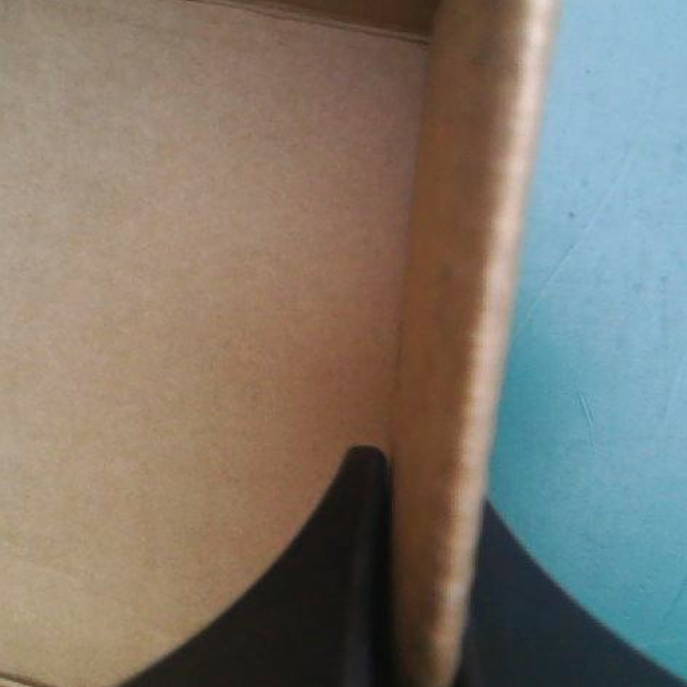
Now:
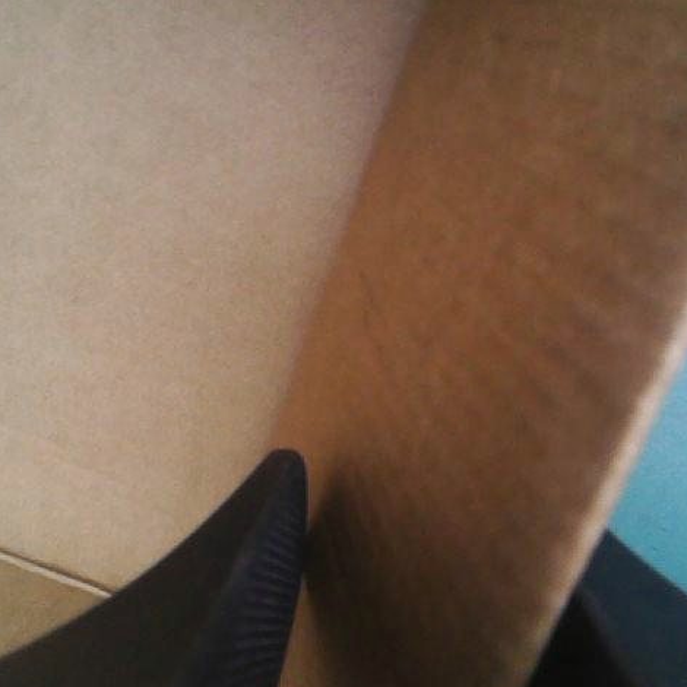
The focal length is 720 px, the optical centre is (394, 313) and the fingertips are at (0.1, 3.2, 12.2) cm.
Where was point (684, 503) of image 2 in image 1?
[618, 520]
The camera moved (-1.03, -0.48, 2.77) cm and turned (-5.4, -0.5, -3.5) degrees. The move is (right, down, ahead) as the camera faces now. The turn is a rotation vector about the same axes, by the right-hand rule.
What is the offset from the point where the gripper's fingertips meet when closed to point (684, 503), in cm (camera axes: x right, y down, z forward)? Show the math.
Match in image 1: (618, 520)
Lens distortion: small
With the camera's turn undone = (618, 520) rotated by (5.4, 0.5, 3.5) degrees = (609, 462)
Disparity in x = 609 - 684 = -75 px
Pixels from centre = 609 - 394 = 215 px
Depth = (focal length · move right - pixels from centre · move ahead) / disparity = (720 · (-1.03) - 215 · 2.77) / (-75) = (-741.6 - 595.55) / (-75) = -1337.15 / (-75) = 17.8 cm
Right of the camera = (x - centre x) · depth / focal length = (684 - 394) · 17.8 / 720 = 7.2 cm
Down from the camera = (y - centre y) · depth / focal length = (503 - 313) · 17.8 / 720 = 4.7 cm
From the fingertips = (right, down, depth) - fingertips = (7.2, 4.7, 17.8) - (0.1, 3.2, 12.2) = (7.1, 1.5, 5.6) cm
Would the fingertips close on that exact spot? no
